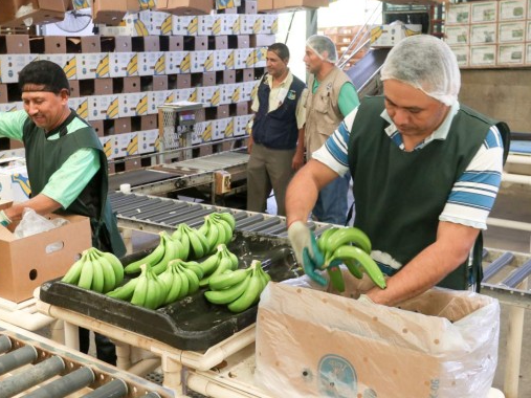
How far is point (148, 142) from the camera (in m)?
8.258
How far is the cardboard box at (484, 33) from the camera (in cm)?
744.9
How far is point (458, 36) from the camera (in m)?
7.613
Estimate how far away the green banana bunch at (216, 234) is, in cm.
234.0
